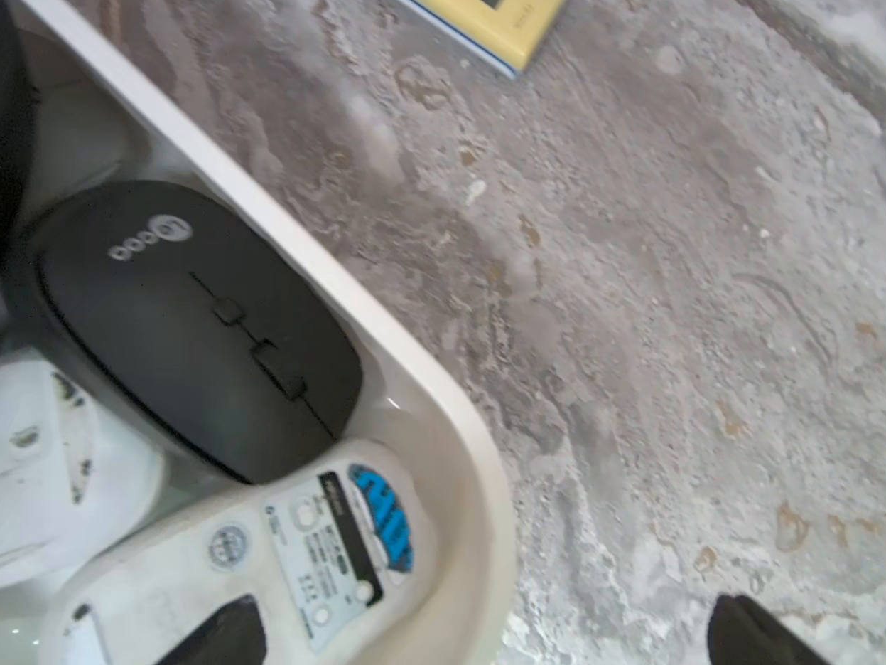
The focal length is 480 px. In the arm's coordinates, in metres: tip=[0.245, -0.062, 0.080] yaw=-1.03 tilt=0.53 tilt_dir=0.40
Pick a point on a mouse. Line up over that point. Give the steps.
Mouse: at (229, 572)
Where the gripper would land: (469, 512)
Gap right in the picture ≈ -0.068 m
Gap up in the picture ≈ -0.006 m
Picture right, in the arm's axes = (cos(yaw), sin(yaw)) = (cos(-1.03), sin(-1.03)) = (0.515, -0.857)
Picture up, in the arm's axes = (-sin(yaw), cos(yaw)) = (0.857, 0.515)
Move = gap right · picture right + gap up · picture up = -0.068 · (0.515, -0.857) + (-0.006) · (0.857, 0.515) = (-0.040, 0.055) m
New position = tip + move = (0.245, -0.062) + (-0.040, 0.055) = (0.205, -0.007) m
Distance to move = √((-0.040)² + 0.055²) = 0.068 m
Lined up before the move (within 0.02 m)? 0.068 ≥ 0.02, so no
